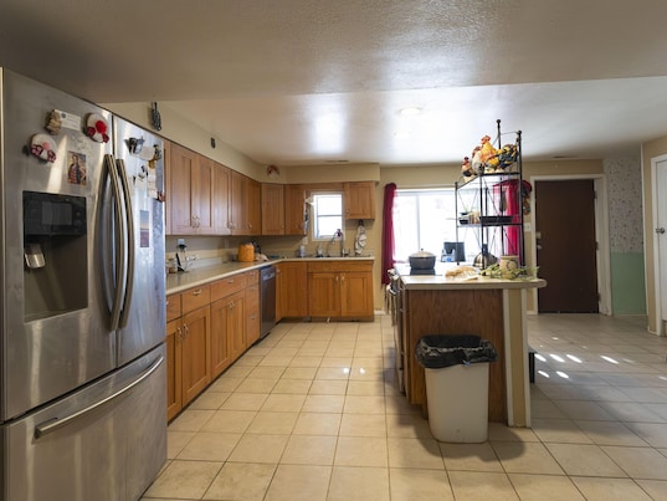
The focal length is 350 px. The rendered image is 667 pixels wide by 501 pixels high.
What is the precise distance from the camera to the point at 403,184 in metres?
5.37

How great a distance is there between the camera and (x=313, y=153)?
4528 millimetres

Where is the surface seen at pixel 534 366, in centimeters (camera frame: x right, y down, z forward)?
(172, 99, 289)

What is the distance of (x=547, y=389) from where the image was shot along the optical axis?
2590 millimetres

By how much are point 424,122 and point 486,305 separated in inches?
78.3

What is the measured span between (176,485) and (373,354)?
7.08ft

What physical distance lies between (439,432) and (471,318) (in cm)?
69

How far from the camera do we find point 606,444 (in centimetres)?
187

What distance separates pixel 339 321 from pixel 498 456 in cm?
335

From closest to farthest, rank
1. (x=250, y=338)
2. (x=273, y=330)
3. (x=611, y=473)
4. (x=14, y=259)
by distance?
(x=14, y=259)
(x=611, y=473)
(x=250, y=338)
(x=273, y=330)

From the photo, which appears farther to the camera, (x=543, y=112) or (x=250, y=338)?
(x=250, y=338)

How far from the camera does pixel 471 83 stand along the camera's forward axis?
1960 mm

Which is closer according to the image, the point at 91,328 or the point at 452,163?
the point at 91,328

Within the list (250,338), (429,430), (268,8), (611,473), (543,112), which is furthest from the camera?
(250,338)

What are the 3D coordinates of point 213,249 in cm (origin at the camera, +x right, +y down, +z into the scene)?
(-144, -2, 430)

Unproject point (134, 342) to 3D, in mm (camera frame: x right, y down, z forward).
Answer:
(-870, 405, 1592)

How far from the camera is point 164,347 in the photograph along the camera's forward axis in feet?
6.15

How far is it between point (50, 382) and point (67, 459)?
29cm

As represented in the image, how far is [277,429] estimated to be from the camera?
2202 millimetres

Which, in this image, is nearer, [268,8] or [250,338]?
[268,8]

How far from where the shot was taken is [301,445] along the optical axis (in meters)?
2.02

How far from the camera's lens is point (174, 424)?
91.2 inches

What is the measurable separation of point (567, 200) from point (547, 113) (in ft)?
8.42
